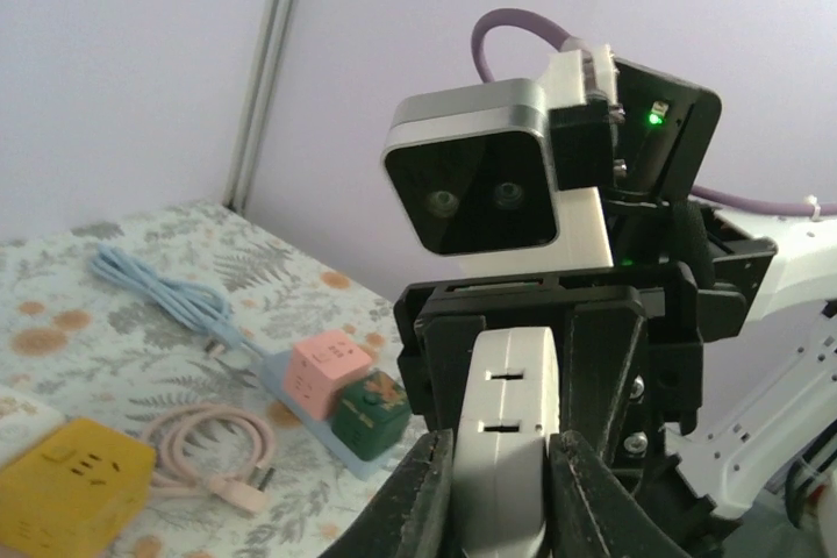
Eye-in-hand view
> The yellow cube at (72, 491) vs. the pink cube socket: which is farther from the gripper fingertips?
the pink cube socket
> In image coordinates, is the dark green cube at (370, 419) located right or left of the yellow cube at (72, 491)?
right
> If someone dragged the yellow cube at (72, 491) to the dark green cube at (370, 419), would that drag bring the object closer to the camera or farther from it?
farther
